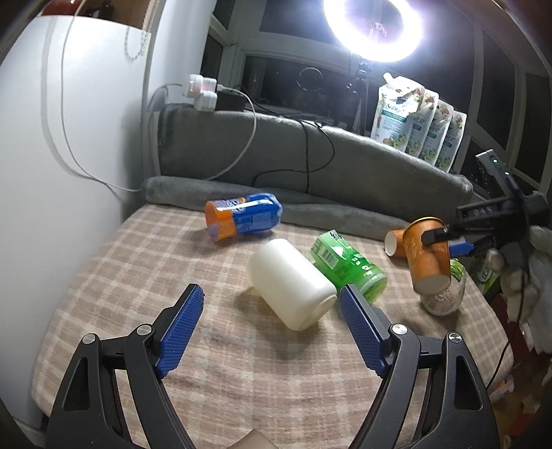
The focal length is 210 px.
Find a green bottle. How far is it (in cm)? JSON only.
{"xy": [338, 261], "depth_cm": 28.6}
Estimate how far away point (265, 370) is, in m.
0.187
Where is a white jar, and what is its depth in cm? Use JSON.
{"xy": [296, 290], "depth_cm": 21.3}
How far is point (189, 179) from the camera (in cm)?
41.6
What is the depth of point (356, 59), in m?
0.376
